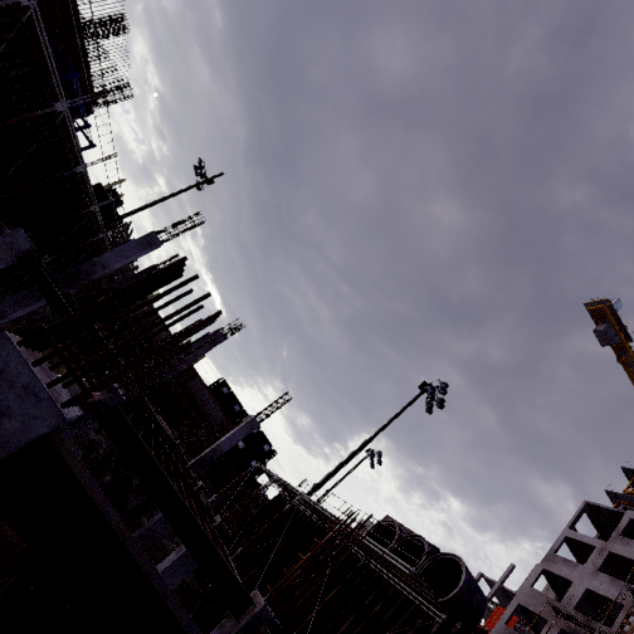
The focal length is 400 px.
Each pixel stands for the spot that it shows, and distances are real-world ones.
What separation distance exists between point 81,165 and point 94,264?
4.28 meters

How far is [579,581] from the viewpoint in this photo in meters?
33.5

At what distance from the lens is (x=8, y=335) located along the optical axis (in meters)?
2.28

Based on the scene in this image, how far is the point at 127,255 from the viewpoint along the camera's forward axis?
1668 centimetres

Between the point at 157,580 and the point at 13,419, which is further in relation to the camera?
the point at 157,580

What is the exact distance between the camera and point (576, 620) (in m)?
30.1

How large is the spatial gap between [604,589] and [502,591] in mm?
41913

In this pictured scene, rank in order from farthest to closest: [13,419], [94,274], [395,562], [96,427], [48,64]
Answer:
[96,427], [94,274], [48,64], [395,562], [13,419]

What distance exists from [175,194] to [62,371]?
2039 cm

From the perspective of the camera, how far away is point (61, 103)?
13.1m

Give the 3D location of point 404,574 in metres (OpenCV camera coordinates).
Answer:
(2.38, 6.99, 10.91)

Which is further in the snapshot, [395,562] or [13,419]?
[395,562]

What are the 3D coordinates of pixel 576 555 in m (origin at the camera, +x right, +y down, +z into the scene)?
(25.03, 22.97, 38.70)

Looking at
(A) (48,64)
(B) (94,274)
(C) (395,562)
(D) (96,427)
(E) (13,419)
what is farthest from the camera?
(D) (96,427)

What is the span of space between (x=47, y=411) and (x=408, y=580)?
38.0 feet

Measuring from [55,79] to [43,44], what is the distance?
1859mm

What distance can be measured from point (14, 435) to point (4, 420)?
0.10 metres

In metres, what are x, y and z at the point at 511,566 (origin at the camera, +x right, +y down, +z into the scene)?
(32.30, 41.50, 66.73)

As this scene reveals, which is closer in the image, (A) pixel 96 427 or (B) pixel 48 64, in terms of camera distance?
(B) pixel 48 64

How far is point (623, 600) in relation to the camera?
30.5m

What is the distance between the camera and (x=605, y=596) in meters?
31.5

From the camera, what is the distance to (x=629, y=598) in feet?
99.7

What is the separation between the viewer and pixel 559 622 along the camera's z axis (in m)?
31.7
